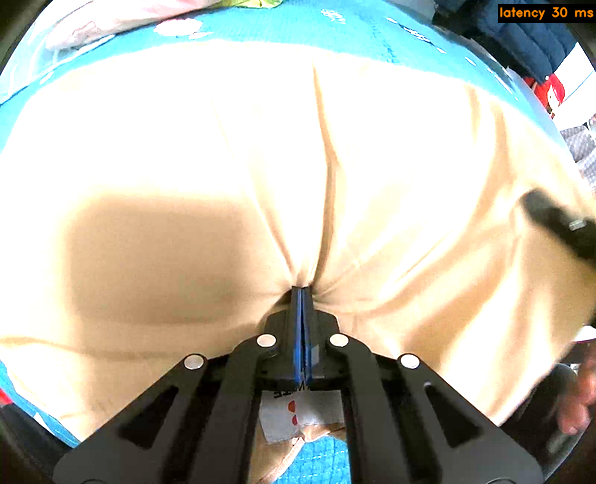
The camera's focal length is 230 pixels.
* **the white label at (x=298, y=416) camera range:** 7.9 cm
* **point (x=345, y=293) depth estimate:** 11.8 cm
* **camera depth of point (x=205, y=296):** 10.5 cm
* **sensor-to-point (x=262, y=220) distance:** 11.6 cm
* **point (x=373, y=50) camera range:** 22.9 cm
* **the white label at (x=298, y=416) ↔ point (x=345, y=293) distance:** 6.8 cm
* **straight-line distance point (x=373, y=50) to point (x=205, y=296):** 35.7 cm
